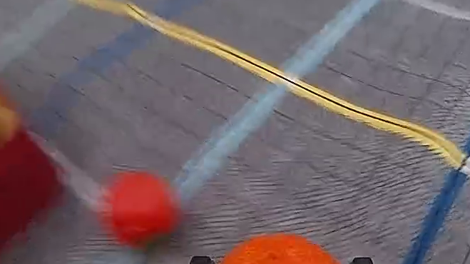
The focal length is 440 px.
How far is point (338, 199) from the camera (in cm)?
17.5
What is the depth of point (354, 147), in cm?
19.0
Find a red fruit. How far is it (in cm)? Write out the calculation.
Pixel: (139, 212)
Endpoints: (122, 173), (153, 239)
Span in pixels = sqrt((153 - 122)**2 + (239 - 173)**2) = 73 px
True span ~ 2.8 cm
Distance from the camera = focal length * true span / span in pixels = 440 * 2.8 / 73 = 16.9 cm
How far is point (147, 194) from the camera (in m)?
0.158
